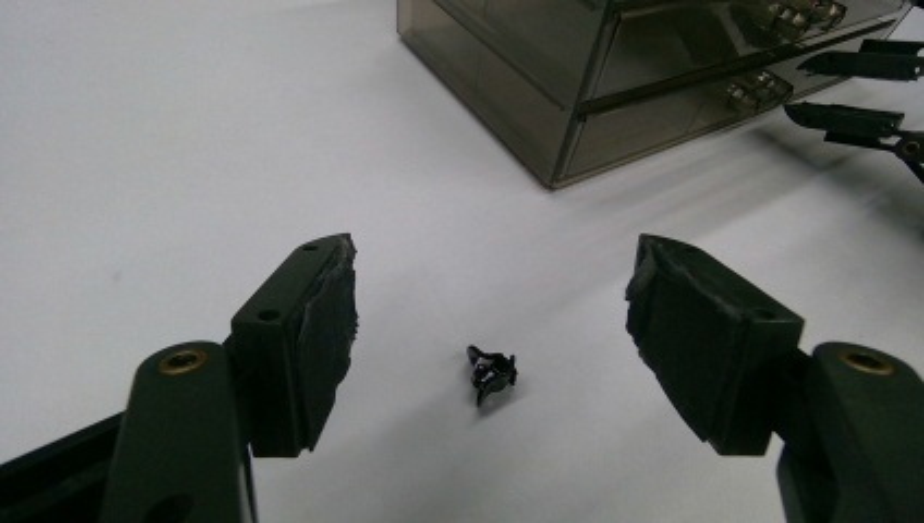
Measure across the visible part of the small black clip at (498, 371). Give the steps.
True span ≈ 1.2 cm
Endpoints: (473, 376), (516, 369)
Span in the image = √((516 − 473)² + (376 − 369)²) = 44 px
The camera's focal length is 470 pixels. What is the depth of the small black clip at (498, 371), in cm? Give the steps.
Depth = focal length × true span / span in the image = 470 × 1.2 / 44 = 12.8 cm
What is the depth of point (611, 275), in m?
0.163
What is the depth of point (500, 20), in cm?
17.4
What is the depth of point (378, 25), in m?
0.259
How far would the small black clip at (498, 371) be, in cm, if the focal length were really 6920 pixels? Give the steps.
Depth = focal length × true span / span in the image = 6920 × 1.2 / 44 = 188.7 cm
